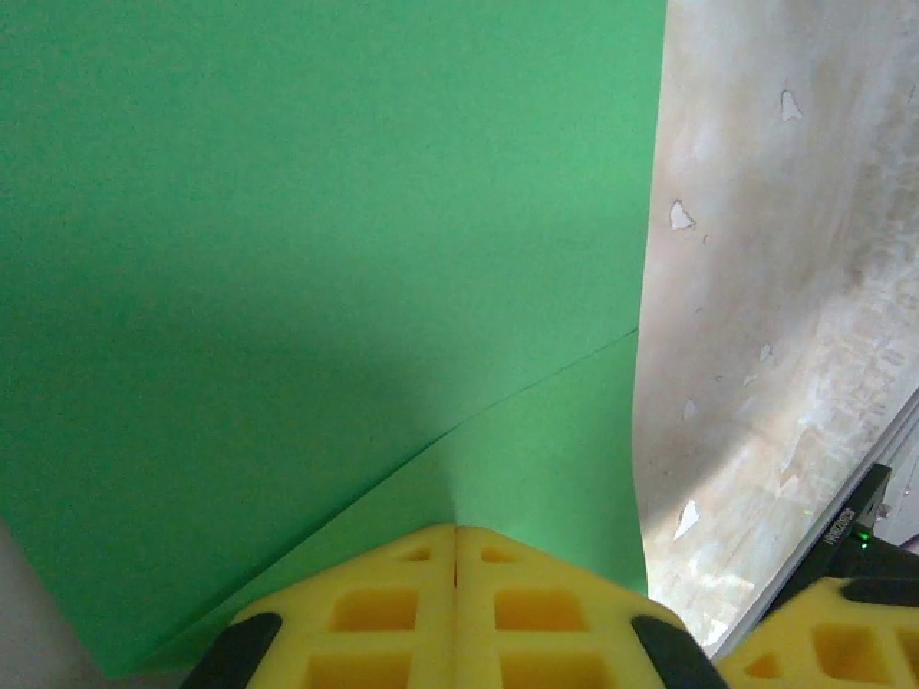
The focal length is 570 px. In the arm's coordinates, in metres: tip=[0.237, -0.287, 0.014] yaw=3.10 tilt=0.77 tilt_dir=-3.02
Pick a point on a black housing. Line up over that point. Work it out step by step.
Black housing: pixel (849, 524)
Going straight down, the gripper lands at: (450, 552)
Gap right in the image ~ 0.328 m
Gap up in the image ~ -0.154 m (measured parallel to the ground, though from here the point appears above the landing spot)
Image right, in the arm's axes = (cos(yaw), sin(yaw)) = (cos(3.10), sin(3.10)) = (-0.999, 0.042)
Image up, in the arm's axes = (-sin(yaw), cos(yaw)) = (-0.042, -0.999)
Move = gap right * image right + gap up * image up = 0.328 * (-0.999, 0.042) + (-0.154) * (-0.042, -0.999) = (-0.321, 0.168) m
Goal = tip + move = (0.237, -0.287) + (-0.321, 0.168) = (-0.084, -0.119) m
Length of the move = sqrt((-0.321)**2 + 0.168**2) = 0.362 m
Lined up before moving (within 0.02 m)? 0.362 >= 0.02, so no
